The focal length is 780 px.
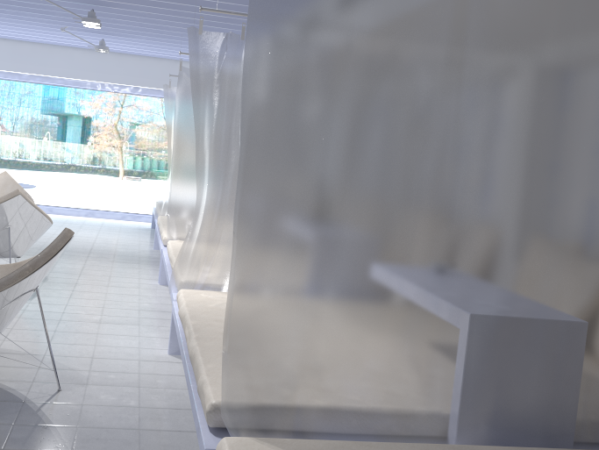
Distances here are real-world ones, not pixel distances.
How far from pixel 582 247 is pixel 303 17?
3.80ft

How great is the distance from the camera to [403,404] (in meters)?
2.44

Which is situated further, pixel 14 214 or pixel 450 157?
pixel 14 214

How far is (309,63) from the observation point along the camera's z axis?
2.25m

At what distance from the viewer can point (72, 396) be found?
11.6 feet

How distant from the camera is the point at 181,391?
3.80 meters

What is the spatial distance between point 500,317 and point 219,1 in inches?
191

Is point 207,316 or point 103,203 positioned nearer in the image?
point 207,316

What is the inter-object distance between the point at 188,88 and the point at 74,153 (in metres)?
6.99

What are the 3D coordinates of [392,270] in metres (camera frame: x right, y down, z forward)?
(0.28, 0.14, 2.37)

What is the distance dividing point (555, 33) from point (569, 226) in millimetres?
606

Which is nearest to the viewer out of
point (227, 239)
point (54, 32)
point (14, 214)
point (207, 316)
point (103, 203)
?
point (207, 316)

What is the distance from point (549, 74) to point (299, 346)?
3.73 ft

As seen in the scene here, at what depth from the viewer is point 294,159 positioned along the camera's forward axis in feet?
7.46

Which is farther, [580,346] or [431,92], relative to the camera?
[580,346]

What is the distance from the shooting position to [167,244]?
6.44 metres

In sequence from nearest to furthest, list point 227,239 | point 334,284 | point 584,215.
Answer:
point 334,284 → point 584,215 → point 227,239

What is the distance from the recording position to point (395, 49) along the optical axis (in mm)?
2332

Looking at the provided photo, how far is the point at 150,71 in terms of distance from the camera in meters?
11.3

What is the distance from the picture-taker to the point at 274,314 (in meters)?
2.34

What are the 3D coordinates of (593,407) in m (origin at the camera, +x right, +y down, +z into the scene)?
(0.96, 0.60, 2.61)

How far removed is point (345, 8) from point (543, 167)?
79cm

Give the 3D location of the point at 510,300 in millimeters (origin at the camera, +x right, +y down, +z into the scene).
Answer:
(655, 233, 2446)
